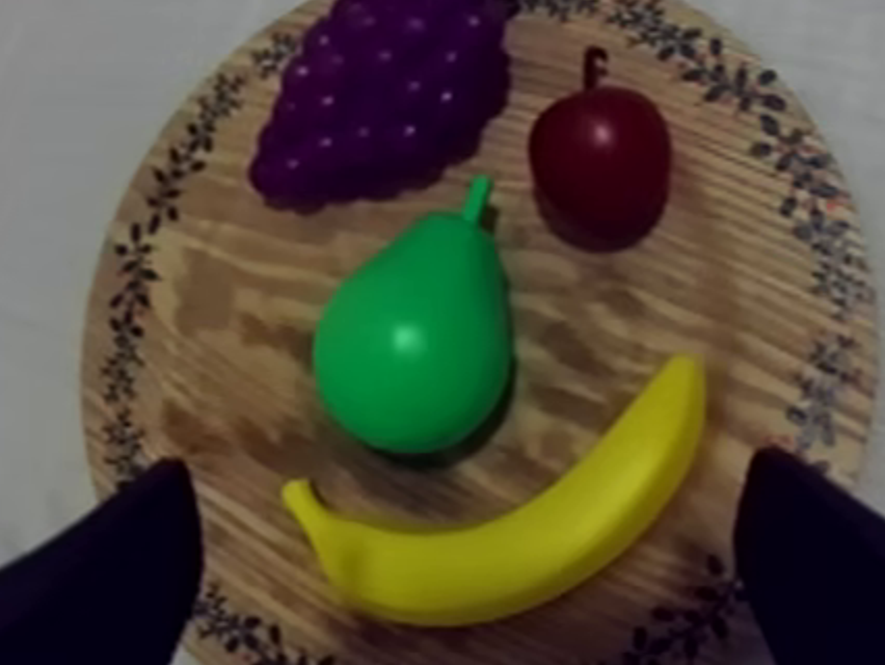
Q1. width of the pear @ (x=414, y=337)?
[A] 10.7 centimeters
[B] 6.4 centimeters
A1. B

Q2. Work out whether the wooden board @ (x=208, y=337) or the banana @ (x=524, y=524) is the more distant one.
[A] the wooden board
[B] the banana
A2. A

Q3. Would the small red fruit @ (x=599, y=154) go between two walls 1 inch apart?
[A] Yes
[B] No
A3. B

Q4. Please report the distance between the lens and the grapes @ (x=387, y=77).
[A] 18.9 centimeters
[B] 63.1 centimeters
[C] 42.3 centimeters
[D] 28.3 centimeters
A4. D

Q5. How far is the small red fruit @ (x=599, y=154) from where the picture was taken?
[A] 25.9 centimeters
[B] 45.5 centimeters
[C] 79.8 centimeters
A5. A

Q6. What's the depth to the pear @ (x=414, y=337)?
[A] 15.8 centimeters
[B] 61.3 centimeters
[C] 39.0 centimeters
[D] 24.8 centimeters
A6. D

